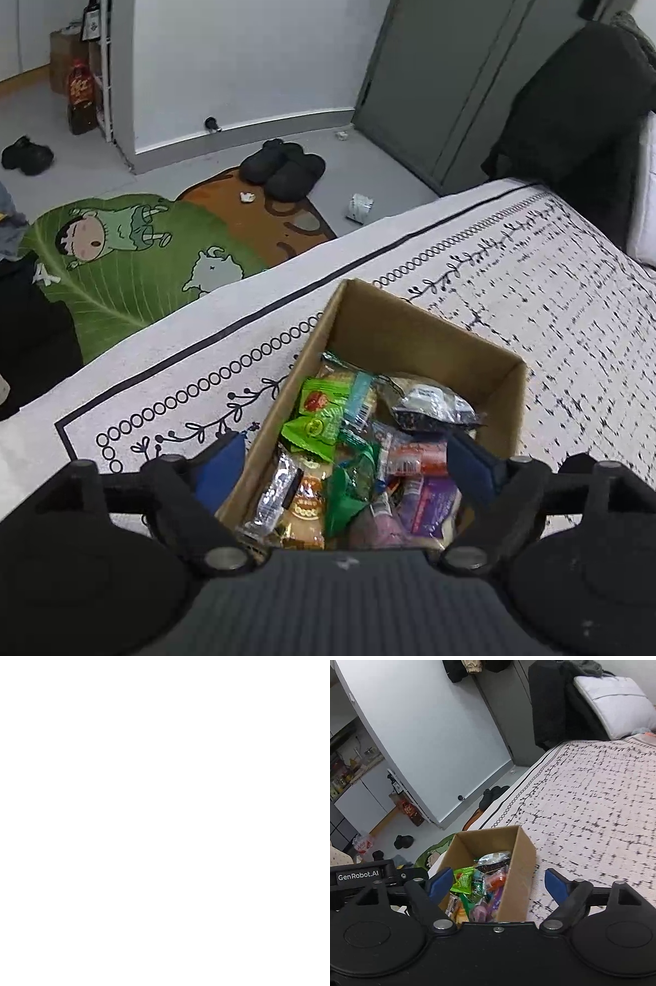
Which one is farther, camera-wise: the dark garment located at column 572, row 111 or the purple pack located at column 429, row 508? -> Looks like the dark garment.
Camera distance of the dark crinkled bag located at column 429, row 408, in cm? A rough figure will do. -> About 27 centimeters from the camera.
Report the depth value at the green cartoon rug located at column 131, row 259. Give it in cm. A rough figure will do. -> It's 93 centimeters away.
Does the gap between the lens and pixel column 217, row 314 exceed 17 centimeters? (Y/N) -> Y
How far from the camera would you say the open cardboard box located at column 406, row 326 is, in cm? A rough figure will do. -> Its depth is about 30 centimeters.
